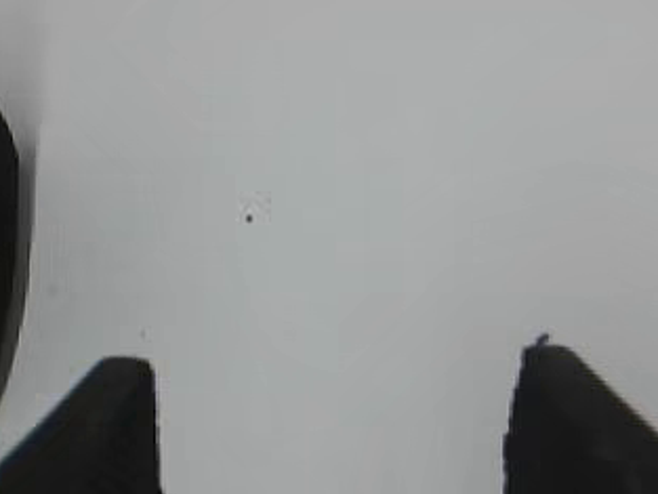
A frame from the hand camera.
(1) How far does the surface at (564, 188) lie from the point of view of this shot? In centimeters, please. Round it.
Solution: 42 centimeters
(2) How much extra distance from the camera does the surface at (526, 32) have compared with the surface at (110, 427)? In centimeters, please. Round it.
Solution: 37 centimeters
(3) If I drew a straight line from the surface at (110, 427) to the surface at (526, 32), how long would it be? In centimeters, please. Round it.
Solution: 41 centimeters
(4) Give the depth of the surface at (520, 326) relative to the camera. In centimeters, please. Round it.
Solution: 39 centimeters
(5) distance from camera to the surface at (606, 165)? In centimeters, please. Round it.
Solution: 42 centimeters
